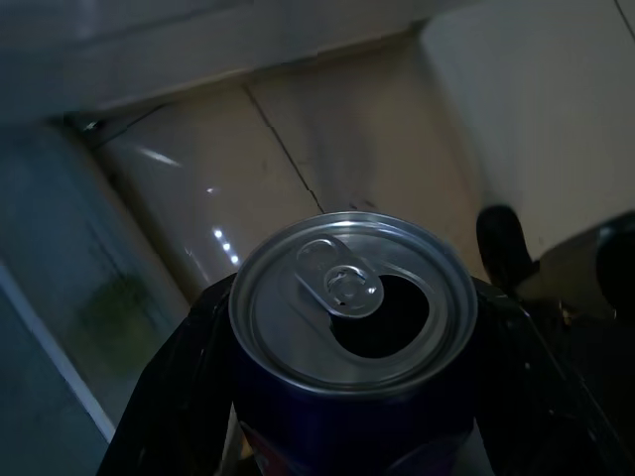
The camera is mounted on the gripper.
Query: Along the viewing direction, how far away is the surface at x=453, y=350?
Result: about 6.9 cm
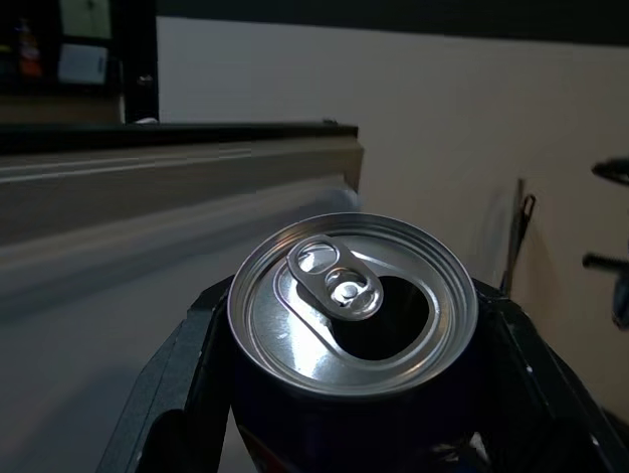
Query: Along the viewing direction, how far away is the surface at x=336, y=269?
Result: about 8.2 cm
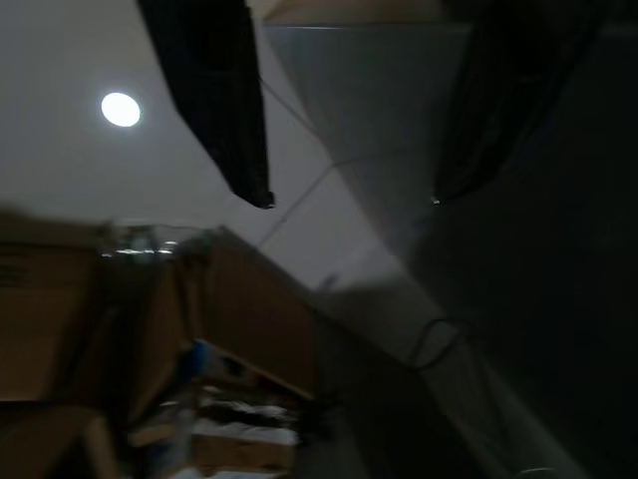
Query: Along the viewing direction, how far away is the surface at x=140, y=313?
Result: about 82.6 cm
